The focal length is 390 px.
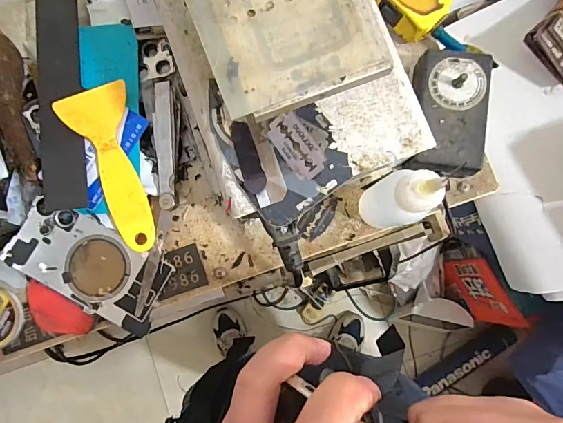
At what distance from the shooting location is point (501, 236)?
33.62 inches

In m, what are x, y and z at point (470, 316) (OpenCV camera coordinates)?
(0.543, 0.305, 1.169)

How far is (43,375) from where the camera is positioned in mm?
1302

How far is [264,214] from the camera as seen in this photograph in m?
0.237

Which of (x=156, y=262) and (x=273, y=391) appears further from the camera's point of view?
(x=156, y=262)

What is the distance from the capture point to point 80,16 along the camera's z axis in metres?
0.326

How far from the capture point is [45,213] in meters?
0.302

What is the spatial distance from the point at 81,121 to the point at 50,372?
1.365 meters

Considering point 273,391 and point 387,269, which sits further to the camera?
point 387,269

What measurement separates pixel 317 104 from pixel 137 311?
0.211 metres

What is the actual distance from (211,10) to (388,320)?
1283mm

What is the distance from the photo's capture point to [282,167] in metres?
0.242

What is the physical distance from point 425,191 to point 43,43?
0.320 m

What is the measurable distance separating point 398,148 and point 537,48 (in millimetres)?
658

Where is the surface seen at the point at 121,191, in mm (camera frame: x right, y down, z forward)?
(-128, -16, 300)

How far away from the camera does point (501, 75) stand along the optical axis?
778 millimetres

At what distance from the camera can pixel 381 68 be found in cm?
19.7

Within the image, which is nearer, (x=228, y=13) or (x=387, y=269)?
(x=228, y=13)

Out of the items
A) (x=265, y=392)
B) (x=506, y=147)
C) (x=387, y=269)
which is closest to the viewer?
(x=265, y=392)

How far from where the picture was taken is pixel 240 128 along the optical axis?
0.244m

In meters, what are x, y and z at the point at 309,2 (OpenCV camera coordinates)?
(0.014, -0.106, 0.200)

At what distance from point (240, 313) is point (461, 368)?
708mm

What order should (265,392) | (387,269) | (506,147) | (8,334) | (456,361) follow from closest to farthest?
(265,392), (8,334), (387,269), (506,147), (456,361)
